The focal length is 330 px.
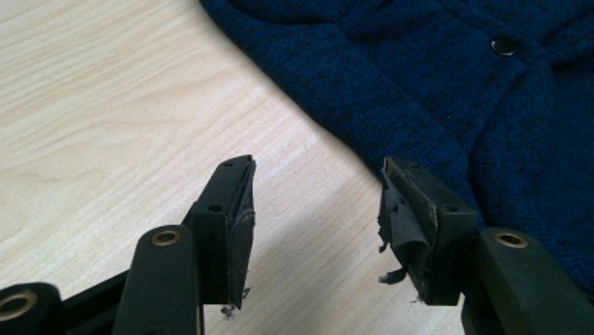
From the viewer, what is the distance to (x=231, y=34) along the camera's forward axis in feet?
0.56

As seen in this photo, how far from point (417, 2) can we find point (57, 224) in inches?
7.70

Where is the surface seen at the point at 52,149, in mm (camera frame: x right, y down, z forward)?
(-104, -8, 138)

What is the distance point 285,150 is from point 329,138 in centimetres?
2.1

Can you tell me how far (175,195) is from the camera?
0.431 ft

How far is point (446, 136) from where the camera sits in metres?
0.14

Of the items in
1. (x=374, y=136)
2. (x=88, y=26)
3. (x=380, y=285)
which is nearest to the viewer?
(x=380, y=285)

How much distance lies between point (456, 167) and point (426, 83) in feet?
0.14

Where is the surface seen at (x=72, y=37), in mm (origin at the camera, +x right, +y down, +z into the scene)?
(-119, -69, 172)

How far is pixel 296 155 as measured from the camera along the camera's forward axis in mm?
144

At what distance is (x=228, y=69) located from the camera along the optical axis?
0.17 m

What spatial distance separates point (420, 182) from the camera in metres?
0.08

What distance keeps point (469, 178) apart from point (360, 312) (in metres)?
0.07

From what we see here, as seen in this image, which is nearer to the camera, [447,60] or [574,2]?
[447,60]

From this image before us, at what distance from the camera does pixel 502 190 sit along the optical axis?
13.3 centimetres

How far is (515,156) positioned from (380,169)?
0.06 m

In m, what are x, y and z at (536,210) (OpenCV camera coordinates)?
(0.095, 0.017, 0.133)

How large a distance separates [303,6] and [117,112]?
103 millimetres

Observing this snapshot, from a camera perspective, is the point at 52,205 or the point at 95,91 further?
the point at 95,91

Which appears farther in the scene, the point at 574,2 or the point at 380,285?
the point at 574,2

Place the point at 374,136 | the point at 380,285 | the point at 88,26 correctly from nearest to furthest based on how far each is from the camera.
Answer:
1. the point at 380,285
2. the point at 374,136
3. the point at 88,26

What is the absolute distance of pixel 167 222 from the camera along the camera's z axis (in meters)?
0.13

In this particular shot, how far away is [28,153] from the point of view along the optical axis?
137 millimetres
